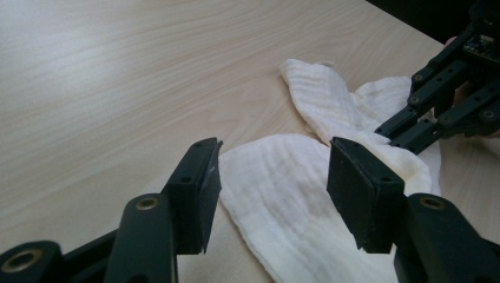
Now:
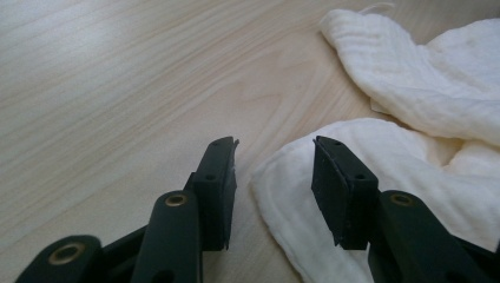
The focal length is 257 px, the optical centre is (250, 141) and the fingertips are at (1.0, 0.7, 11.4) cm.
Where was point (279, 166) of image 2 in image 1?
[232, 160]
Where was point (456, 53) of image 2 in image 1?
[372, 98]
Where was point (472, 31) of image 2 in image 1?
[382, 84]
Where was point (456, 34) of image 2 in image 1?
[372, 85]
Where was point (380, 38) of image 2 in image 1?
[320, 81]
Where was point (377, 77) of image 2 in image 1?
[314, 109]
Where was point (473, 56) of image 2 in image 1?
[382, 101]
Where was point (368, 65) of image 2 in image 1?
[308, 100]
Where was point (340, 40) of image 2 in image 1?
[291, 80]
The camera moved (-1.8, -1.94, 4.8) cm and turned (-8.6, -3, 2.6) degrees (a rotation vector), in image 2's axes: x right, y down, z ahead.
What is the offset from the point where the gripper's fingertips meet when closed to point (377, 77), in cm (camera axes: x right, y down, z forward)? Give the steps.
In image 1: (314, 109)
Lens distortion: small
Corrected for the turn = (314, 109) rotated by (8.6, 3, -2.6) degrees = (328, 65)
Disparity in x = 328 - 377 = -49 px
Pixels from centre = 328 - 250 = 78 px
Depth = (focal length · move right - pixels from centre · move ahead) / disparity = (257 · (-1.8) - 78 · 4.8) / (-49) = (-462.6 - 374.4) / (-49) = -837 / (-49) = 17.1 cm
Right of the camera ≈ 8.6 cm
Down from the camera ≈ -4.3 cm
Offset = (right, down, depth) - fingertips = (8.6, -4.3, 17.1) - (1.0, 0.7, 11.4) = (7.6, -5.0, 5.7) cm
If I closed now, would that point be between the fingertips? no
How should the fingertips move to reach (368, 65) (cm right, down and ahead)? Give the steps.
In image 1: (308, 100)
Lens distortion: small
Corrected for the turn = (308, 100) rotated by (8.6, 3, -2.6) degrees = (322, 55)
Disparity in x = 322 - 368 = -46 px
Pixels from centre = 322 - 250 = 72 px
Depth = (focal length · move right - pixels from centre · move ahead) / disparity = (257 · (-1.8) - 72 · 4.8) / (-46) = (-462.6 - 345.6) / (-46) = -808.2 / (-46) = 17.6 cm
Right of the camera ≈ 8.2 cm
Down from the camera ≈ -5.3 cm
Offset = (right, down, depth) - fingertips = (8.2, -5.3, 17.6) - (1.0, 0.7, 11.4) = (7.2, -6.0, 6.2) cm
If I closed now, would that point be between the fingertips? no
